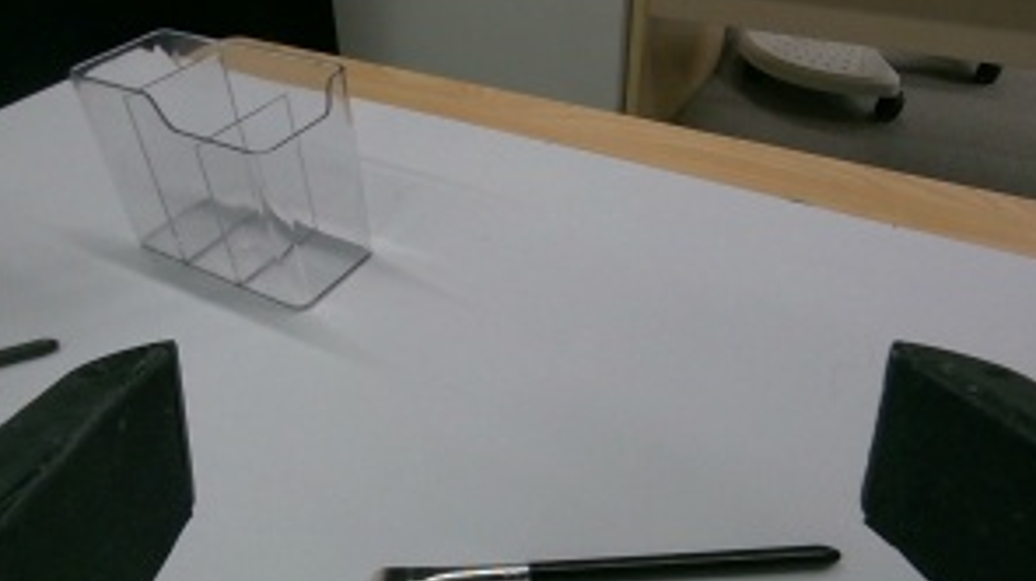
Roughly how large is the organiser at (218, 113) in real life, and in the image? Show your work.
True size: about 15.3 cm
Edges: (190, 36), (304, 307)
Size in the image = sqrt((304 - 190)^2 + (307 - 36)^2) = 294 px
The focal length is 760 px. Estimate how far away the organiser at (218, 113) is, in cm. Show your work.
Depth = focal length * true size / size in the image = 760 * 15.3 / 294 = 39.6 cm
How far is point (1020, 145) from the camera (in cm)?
160.0
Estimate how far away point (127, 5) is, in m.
1.257
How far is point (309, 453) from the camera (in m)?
0.301
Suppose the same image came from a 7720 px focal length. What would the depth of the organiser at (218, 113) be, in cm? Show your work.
Depth = focal length * true size / size in the image = 7720 * 15.3 / 294 = 401.8 cm
